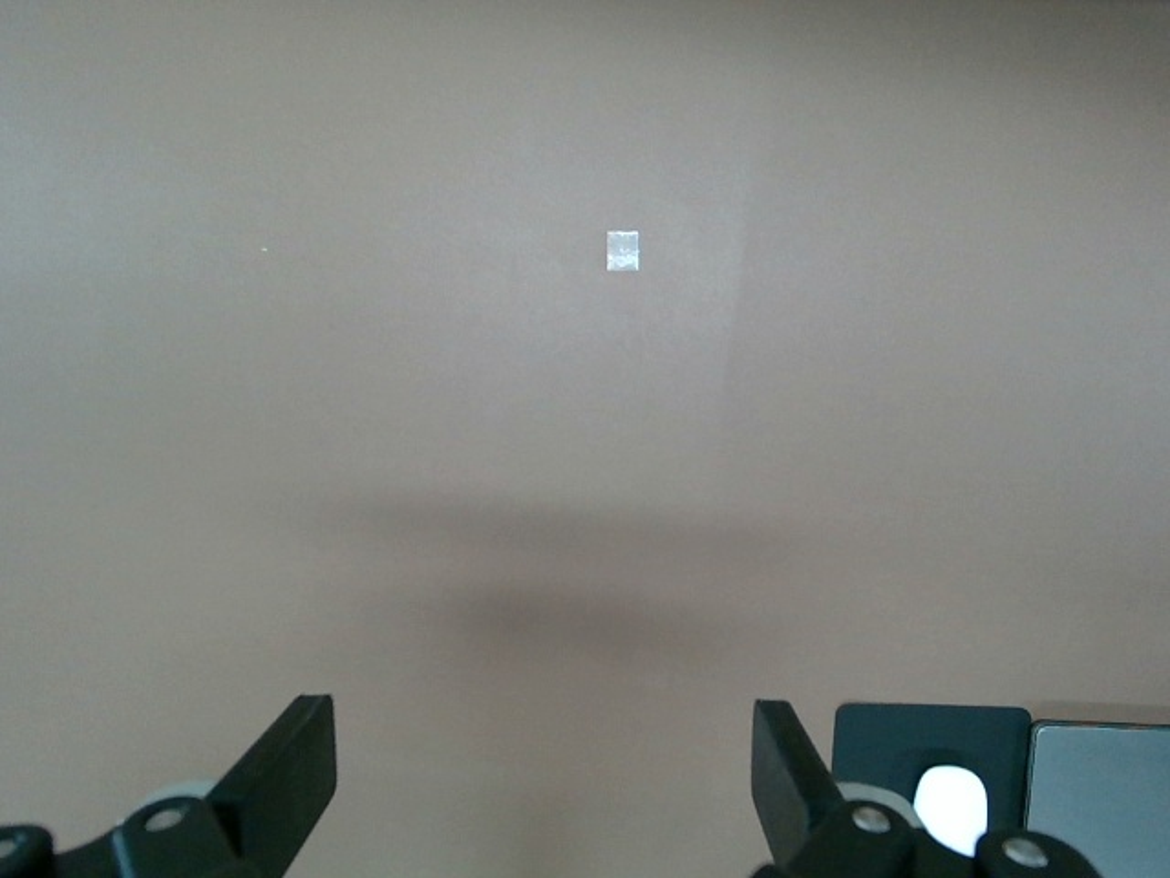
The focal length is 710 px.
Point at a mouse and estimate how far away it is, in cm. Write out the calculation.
Pixel: (946, 800)
Edge pixels: (914, 810), (986, 810)
Apparent span = 986 - 914 = 72 px
Physical span ≈ 5.7 cm
Depth = focal length * physical span / apparent span = 710 * 5.7 / 72 = 56.2 cm
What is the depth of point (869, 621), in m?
0.578
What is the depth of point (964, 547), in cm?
56.9
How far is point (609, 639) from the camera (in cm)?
58.4
